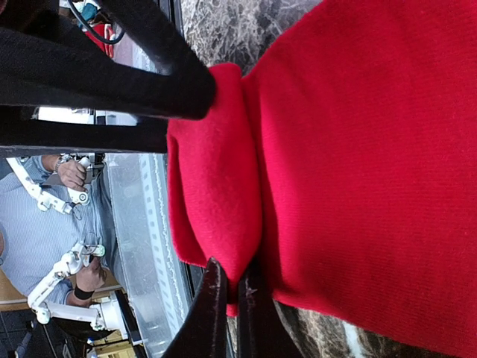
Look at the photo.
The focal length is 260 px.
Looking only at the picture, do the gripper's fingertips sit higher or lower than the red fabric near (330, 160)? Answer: lower
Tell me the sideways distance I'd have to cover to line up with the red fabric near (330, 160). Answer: 2.3cm to the right
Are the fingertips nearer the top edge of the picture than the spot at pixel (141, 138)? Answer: no
